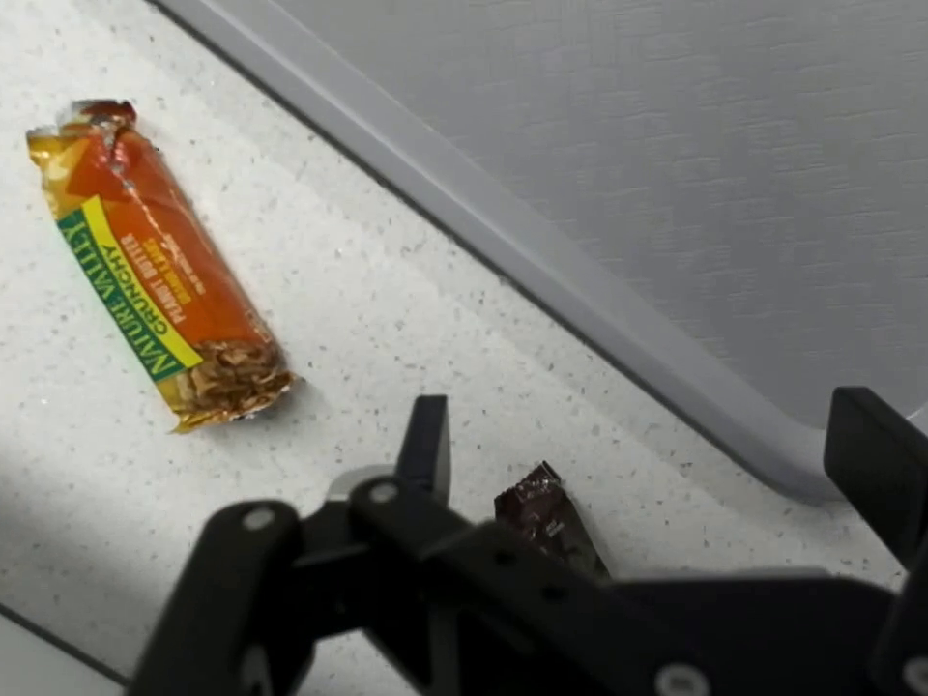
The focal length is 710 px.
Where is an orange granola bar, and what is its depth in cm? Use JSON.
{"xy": [161, 270], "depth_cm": 24.6}
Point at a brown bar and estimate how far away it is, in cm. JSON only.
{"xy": [548, 522], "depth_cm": 26.3}
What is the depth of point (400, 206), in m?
0.257
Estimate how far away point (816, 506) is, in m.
0.275
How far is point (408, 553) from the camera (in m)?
0.097
